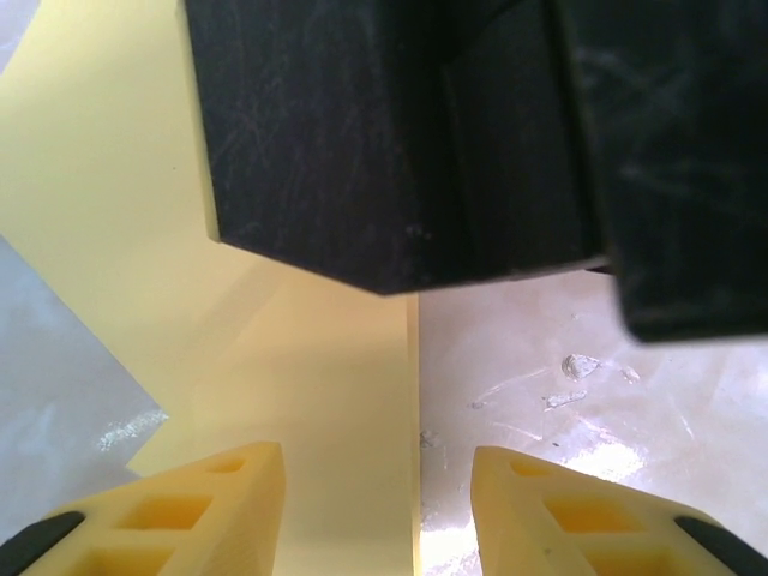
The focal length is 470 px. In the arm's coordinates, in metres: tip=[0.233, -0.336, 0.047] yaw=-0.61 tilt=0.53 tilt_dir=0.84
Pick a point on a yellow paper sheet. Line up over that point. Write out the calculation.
Yellow paper sheet: at (255, 348)
Going straight down, the gripper lands at: (370, 426)
Gap right in the image ≈ -0.032 m
Gap up in the image ≈ 0.020 m
Image right, in the arm's axes = (cos(yaw), sin(yaw)) = (cos(-0.61), sin(-0.61)) = (0.820, -0.573)
Image up, in the arm's axes = (-sin(yaw), cos(yaw)) = (0.573, 0.820)
Move = gap right × image right + gap up × image up = -0.032 × (0.820, -0.573) + 0.020 × (0.573, 0.820) = (-0.015, 0.035) m
Target = tip + move = (0.233, -0.336) + (-0.015, 0.035) = (0.218, -0.301) m
Length of the move = √((-0.015)² + 0.035²) = 0.038 m
Lined up before moving (within 0.02 m)? 0.038 ≥ 0.02, so no
